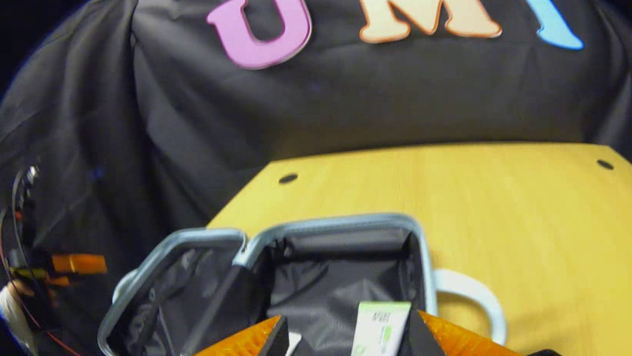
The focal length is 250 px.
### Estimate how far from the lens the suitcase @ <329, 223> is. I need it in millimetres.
about 332 mm

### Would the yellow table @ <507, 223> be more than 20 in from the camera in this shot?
no

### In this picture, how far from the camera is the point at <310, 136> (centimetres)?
about 67.3 cm

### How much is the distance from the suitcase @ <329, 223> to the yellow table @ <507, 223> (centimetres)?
about 29.4 cm

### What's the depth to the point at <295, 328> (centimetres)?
about 25.4 cm

